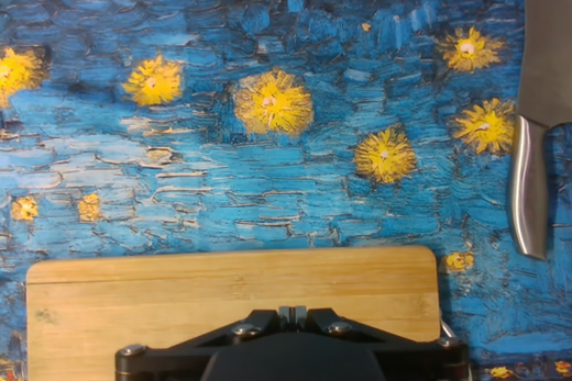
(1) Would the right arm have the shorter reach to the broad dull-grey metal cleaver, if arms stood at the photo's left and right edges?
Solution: yes
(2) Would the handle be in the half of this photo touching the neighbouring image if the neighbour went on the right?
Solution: yes
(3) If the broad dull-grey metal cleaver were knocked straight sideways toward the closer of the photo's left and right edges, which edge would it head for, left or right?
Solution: right
